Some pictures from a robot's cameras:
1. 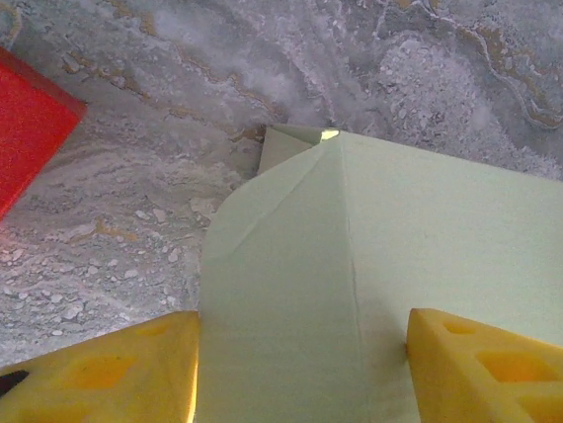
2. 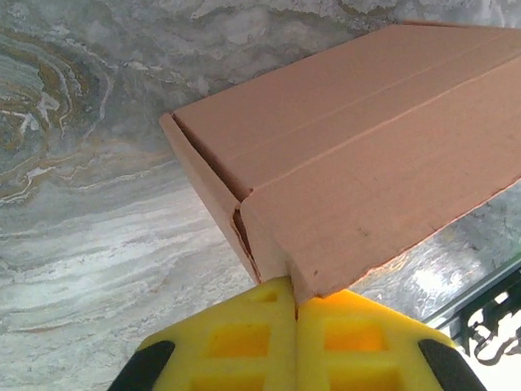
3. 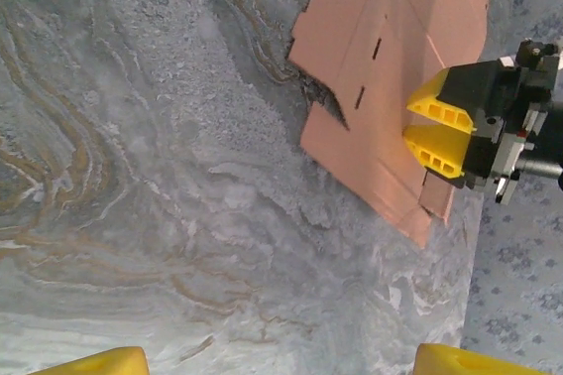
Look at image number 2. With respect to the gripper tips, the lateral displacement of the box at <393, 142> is 1.1 in right.
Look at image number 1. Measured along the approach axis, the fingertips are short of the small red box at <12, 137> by 0.6 in.
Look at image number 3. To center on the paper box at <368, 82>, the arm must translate right.
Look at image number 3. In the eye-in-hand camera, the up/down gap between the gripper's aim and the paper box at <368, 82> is 1.5 in up.
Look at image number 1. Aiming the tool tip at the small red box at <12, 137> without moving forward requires 2.7 in left and 1.7 in up.
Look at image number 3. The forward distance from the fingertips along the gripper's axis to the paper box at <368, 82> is 10.1 in.
